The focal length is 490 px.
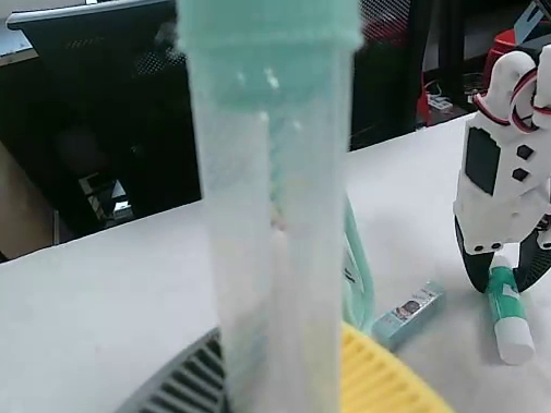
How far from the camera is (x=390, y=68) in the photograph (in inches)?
26.90

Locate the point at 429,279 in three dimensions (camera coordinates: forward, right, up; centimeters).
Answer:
(38.4, 12.2, -5.8)

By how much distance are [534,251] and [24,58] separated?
1.416 m

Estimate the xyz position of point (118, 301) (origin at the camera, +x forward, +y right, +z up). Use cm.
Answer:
(43.4, -13.6, -8.2)

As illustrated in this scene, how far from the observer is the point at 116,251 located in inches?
19.52

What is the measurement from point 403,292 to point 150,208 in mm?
454

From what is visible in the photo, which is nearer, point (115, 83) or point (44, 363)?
point (44, 363)

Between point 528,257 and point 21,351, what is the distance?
15.61 inches

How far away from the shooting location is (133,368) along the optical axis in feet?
1.205

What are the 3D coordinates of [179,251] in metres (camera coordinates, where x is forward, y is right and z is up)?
(0.475, -0.091, -0.043)

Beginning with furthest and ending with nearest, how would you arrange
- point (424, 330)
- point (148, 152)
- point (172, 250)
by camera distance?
point (148, 152) > point (172, 250) > point (424, 330)

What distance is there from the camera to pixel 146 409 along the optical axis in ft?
0.390

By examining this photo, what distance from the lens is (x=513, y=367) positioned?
0.995ft

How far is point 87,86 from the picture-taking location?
0.572m

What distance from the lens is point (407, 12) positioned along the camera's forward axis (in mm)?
632

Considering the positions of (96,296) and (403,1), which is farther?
(403,1)

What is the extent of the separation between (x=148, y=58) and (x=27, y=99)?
1060 millimetres

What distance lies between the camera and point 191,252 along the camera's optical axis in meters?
0.470

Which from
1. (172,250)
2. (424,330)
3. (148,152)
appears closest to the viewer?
(424,330)

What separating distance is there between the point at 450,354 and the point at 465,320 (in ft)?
0.109

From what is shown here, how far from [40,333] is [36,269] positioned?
0.096 metres

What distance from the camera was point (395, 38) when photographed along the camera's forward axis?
653 mm
